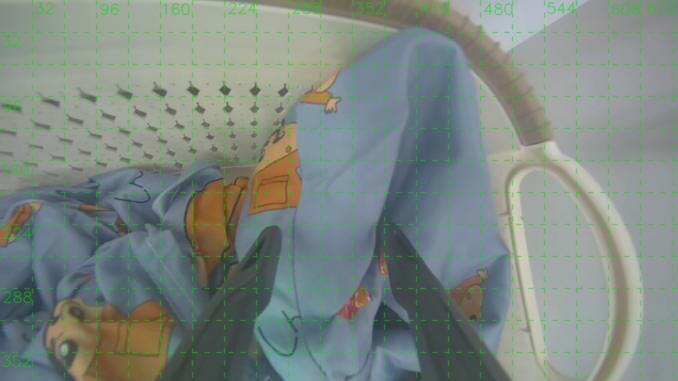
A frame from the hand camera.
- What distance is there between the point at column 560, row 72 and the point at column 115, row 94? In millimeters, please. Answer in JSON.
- {"answer_mm": 546}
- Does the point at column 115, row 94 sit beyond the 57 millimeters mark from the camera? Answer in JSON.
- {"answer": true}
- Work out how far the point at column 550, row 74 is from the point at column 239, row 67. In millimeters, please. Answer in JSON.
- {"answer_mm": 474}
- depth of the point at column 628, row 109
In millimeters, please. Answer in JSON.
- {"answer_mm": 459}
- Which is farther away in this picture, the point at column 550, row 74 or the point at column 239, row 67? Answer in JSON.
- {"answer": "point at column 550, row 74"}
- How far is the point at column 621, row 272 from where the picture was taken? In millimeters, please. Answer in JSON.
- {"answer_mm": 92}
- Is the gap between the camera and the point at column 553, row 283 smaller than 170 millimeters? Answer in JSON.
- {"answer": false}
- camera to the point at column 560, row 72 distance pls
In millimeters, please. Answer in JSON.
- {"answer_mm": 388}
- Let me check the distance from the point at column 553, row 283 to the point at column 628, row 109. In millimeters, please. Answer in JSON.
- {"answer_mm": 405}
